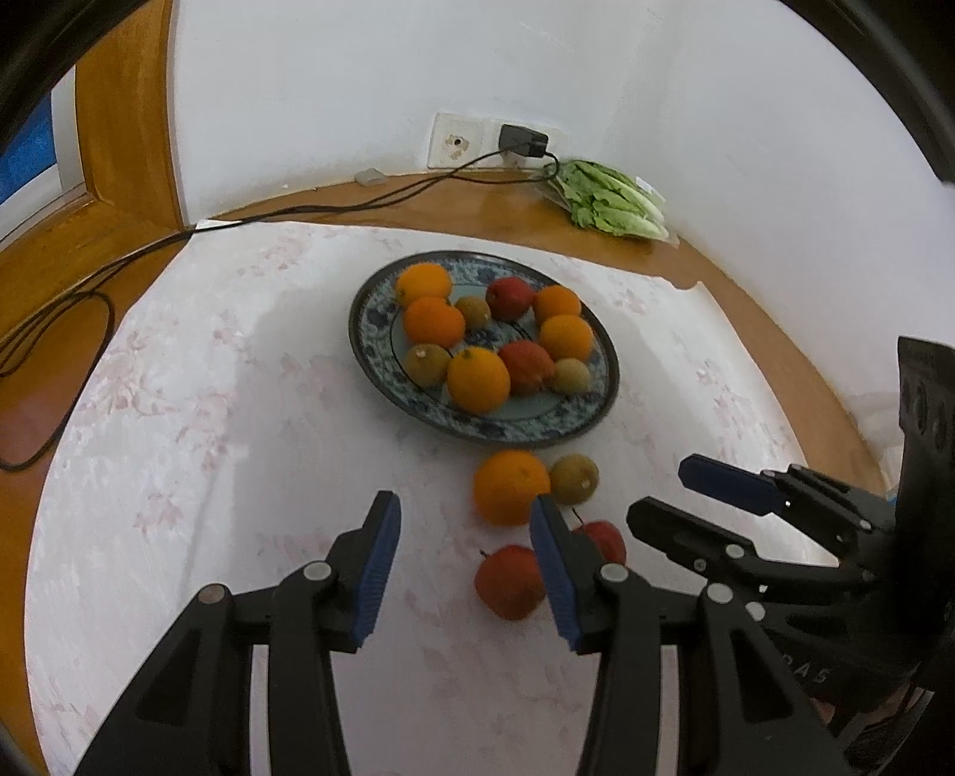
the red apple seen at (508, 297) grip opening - 31 mm
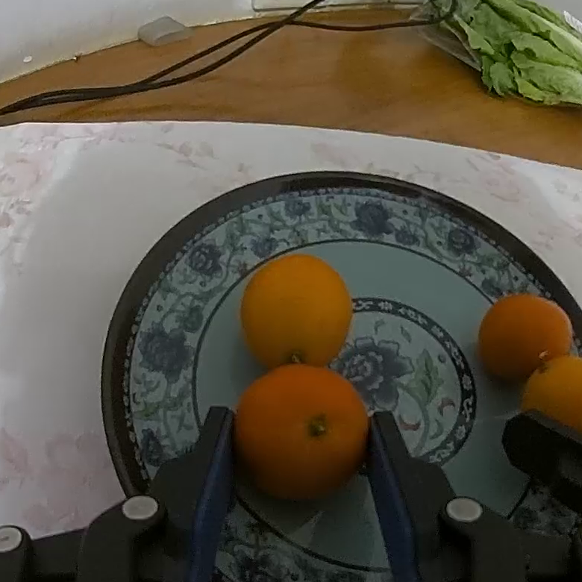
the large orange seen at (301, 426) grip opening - 32 mm
